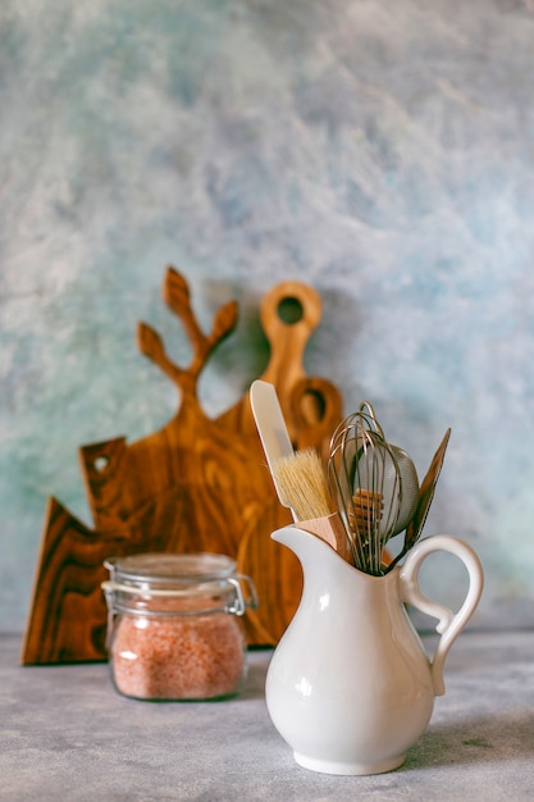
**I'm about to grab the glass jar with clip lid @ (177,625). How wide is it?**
about 12.1 centimetres

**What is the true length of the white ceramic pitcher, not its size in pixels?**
about 16.8 centimetres

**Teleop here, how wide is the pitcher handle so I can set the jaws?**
about 5.4 centimetres

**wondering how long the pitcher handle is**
about 11.1 centimetres

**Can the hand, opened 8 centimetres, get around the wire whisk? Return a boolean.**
true

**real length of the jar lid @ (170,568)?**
about 10.5 centimetres

